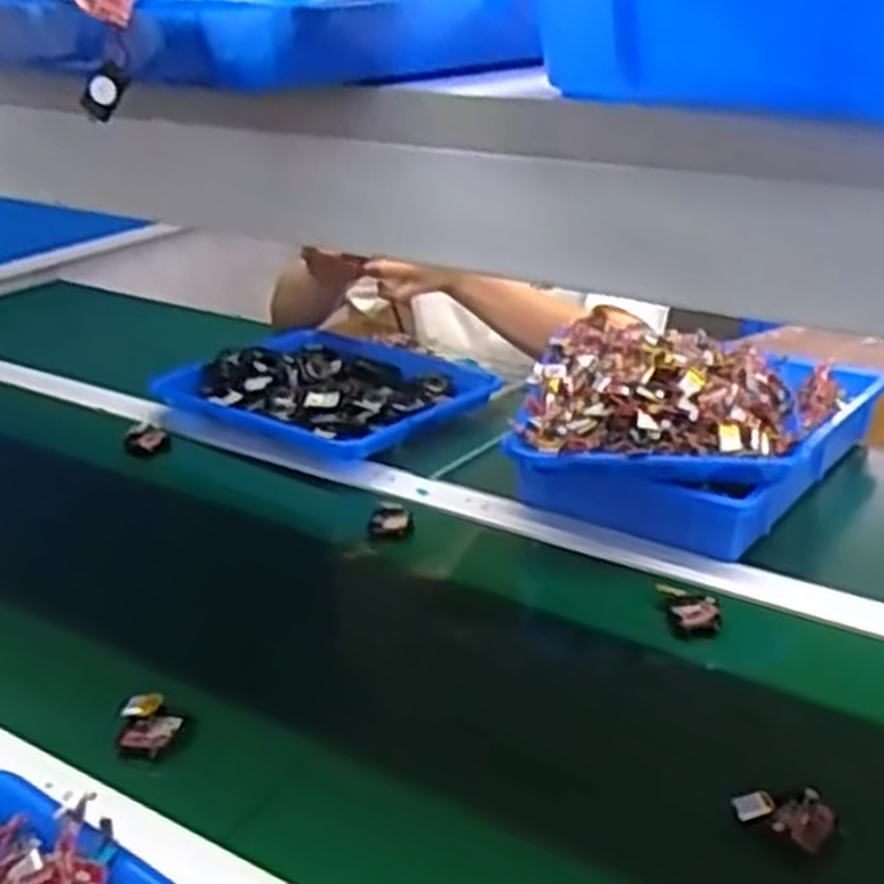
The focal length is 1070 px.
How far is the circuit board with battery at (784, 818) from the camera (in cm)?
62.8
